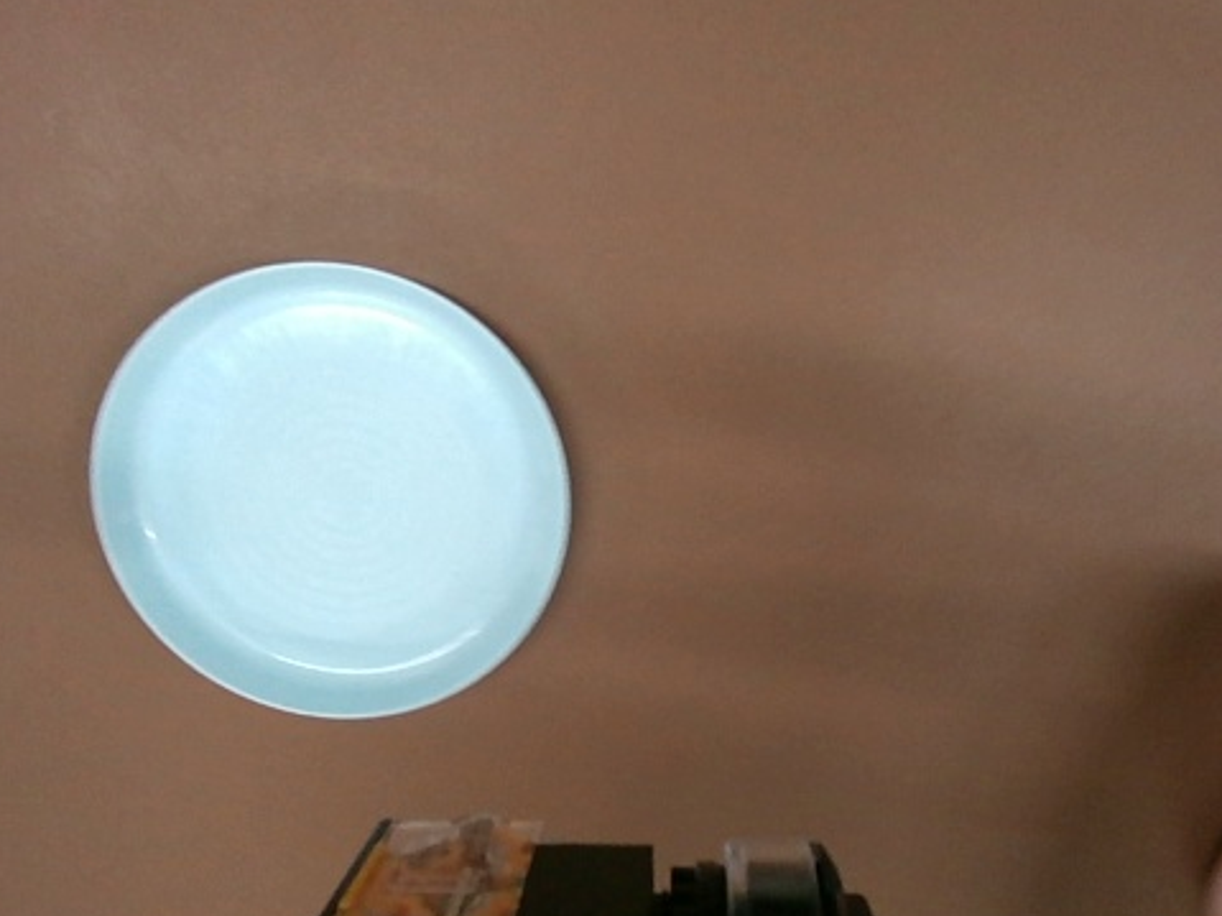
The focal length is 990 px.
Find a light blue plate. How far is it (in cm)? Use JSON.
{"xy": [332, 468], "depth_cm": 40.2}
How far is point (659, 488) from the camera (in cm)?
42.4
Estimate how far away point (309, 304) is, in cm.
38.1
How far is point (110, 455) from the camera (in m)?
0.385
